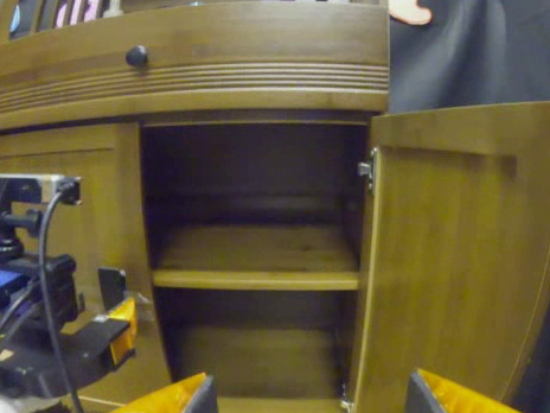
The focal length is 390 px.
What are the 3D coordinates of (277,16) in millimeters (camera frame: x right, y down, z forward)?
(0, -81, 125)

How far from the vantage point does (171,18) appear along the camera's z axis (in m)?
0.125

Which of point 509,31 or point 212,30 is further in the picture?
point 509,31

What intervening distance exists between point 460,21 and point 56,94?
403 mm

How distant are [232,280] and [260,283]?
0.012 meters

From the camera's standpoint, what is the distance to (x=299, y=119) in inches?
5.23

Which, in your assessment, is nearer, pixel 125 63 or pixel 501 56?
pixel 125 63

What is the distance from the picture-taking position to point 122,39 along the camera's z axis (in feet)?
0.414

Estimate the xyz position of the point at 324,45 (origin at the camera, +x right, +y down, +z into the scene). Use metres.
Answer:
(0.017, -0.067, 0.127)

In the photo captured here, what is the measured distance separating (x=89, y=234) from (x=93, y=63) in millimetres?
78

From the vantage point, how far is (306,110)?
0.131m

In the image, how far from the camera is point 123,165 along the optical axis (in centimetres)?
13.9

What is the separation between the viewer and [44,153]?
0.450 feet

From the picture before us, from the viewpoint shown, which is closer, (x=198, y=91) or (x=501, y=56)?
(x=198, y=91)

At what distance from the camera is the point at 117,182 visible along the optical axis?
14.0 cm

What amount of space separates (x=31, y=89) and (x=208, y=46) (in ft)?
0.256

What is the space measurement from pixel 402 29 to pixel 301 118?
0.922ft

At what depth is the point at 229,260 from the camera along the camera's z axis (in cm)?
17.9

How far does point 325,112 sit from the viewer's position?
0.429ft

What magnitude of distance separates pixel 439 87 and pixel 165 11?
1.009 ft

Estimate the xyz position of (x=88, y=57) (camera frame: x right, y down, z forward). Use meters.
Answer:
(-0.075, -0.068, 0.127)
